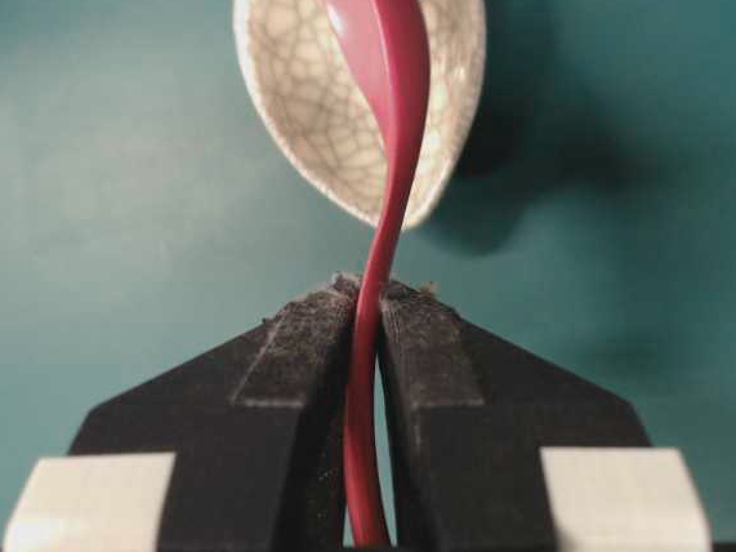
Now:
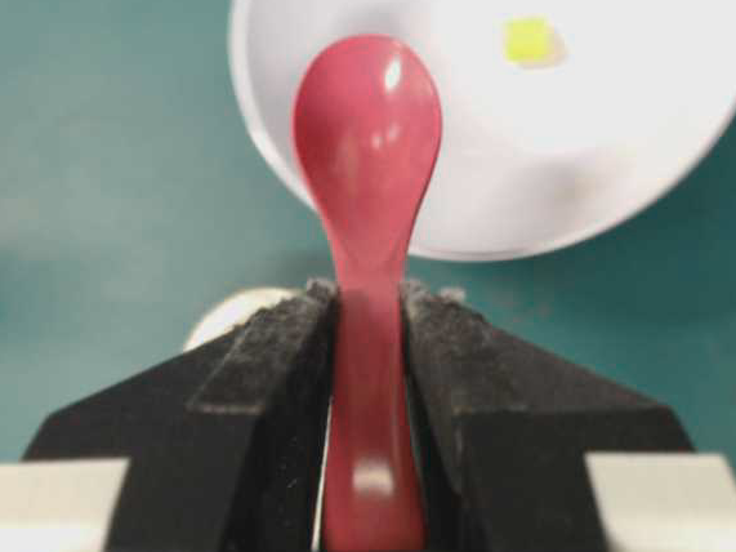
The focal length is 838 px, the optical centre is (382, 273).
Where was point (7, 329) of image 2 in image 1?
[31, 19]
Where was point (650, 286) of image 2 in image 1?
out of view
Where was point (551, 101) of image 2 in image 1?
out of view
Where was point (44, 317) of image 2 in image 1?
out of view
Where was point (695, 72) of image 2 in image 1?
out of view
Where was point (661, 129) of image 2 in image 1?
out of view
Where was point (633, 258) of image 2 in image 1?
out of view
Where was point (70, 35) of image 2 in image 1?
out of view
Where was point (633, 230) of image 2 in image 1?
out of view
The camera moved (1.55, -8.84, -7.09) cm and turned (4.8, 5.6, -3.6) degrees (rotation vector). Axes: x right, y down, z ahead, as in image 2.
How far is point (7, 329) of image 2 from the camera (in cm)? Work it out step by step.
Match in image 1: (31, 19)
Lens distortion: small
Corrected for the turn = (31, 19) rotated by (-4.8, -5.6, 3.6) degrees = (-45, 60)
Disparity in y = 60 - 329 = -269 px
Pixels from centre = 60 - 273 = -213 px
Depth = (focal length · move down - pixels from centre · move ahead) / disparity = (838 · (-8.84) - (-213) · (-7.09)) / (-269) = (-7407.92 - 1510.17) / (-269) = -8918.09 / (-269) = 33.2 cm
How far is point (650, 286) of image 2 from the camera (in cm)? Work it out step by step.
Match in image 1: out of view, so can't triangulate
Estimated depth ≈ 29.1 cm
